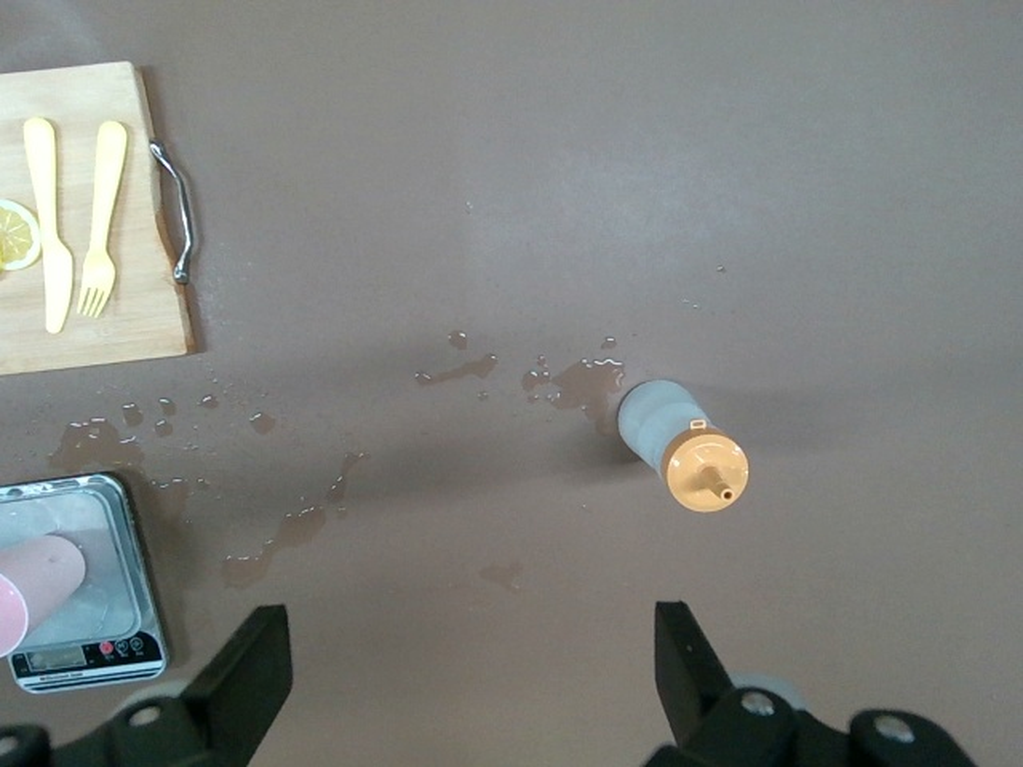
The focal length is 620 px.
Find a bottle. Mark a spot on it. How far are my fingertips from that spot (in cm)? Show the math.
Where the fingertips would meet: at (474, 611), depth ≈ 16.4 cm
Bottle: at (700, 464), depth ≈ 39.4 cm
Ahead = object depth - fingertip depth = 39.4 - 16.4 = 23.0 cm
Right of the fingertips ≈ 12.9 cm
Down from the fingertips ≈ -1.0 cm
Straight-line distance = sqrt(ahead^2 + right^2 + down^2) = sqrt(23.0^2 + 12.9^2 + (-1.0)^2) = 26.4 cm
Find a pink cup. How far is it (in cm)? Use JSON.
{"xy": [40, 568], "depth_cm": 48.5}
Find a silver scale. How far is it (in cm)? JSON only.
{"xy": [104, 638], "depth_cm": 55.6}
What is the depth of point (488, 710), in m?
0.608
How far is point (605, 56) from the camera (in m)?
0.501
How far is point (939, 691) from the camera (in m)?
0.598
